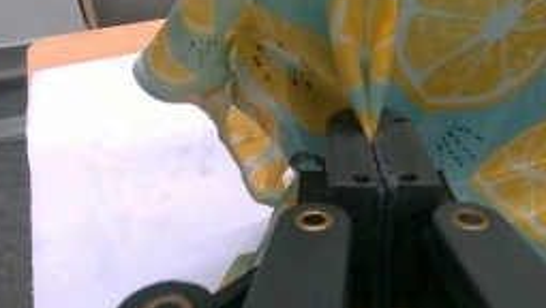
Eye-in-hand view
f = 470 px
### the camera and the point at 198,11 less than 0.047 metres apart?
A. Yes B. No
B

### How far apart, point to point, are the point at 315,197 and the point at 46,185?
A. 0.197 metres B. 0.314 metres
B

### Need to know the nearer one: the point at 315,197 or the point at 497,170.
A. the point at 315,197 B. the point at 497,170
A

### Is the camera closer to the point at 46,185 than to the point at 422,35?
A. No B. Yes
A

